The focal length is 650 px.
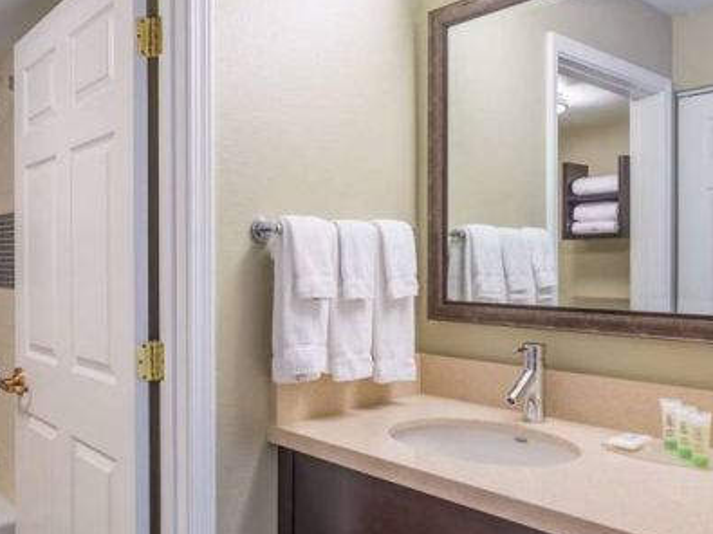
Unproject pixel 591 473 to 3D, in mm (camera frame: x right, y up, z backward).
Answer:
(414, -373, -1207)

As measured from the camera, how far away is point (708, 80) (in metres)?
1.46

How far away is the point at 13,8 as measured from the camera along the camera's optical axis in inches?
84.1

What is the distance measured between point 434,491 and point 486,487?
114mm

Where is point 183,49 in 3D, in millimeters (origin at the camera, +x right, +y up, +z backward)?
(-376, 465, -1376)

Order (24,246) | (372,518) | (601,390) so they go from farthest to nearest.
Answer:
(24,246)
(601,390)
(372,518)

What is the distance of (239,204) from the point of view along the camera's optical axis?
1.47 m

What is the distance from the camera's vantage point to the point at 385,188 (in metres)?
1.83

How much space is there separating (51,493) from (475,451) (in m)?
1.18

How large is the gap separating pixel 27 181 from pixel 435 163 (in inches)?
48.1

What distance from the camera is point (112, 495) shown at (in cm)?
146

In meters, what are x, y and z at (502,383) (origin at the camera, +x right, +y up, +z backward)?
(0.37, -0.30, -1.71)

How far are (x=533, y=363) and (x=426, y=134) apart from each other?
2.34 ft

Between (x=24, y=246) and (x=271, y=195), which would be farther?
(x=24, y=246)

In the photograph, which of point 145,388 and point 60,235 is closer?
point 145,388

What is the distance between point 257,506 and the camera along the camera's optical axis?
151 centimetres

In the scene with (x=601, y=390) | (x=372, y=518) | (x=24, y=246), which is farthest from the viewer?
(x=24, y=246)

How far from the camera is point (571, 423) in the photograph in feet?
5.20

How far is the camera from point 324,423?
154 centimetres

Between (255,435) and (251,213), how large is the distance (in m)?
0.52

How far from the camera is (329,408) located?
5.30ft

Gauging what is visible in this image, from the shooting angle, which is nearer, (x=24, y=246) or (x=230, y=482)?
(x=230, y=482)

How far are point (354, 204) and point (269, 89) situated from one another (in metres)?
0.38
